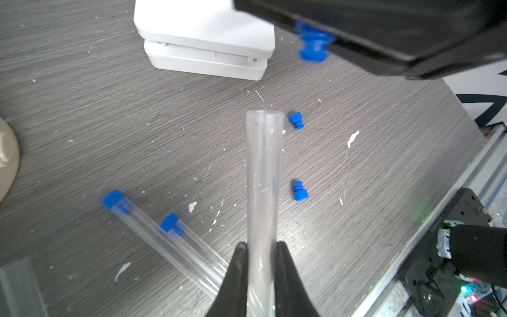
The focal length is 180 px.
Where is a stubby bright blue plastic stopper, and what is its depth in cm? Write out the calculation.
Pixel: (169, 225)
Edge pixels: (165, 218), (181, 234)
Size in the image = √((181 - 165)² + (234 - 218)²) = 23 px
True size ≈ 2.1 cm
Distance from the camera = focal length × true size / size in the image = 180 × 2.1 / 23 = 16.4 cm
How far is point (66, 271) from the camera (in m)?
0.15
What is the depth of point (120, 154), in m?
0.18
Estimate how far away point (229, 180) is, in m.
0.21
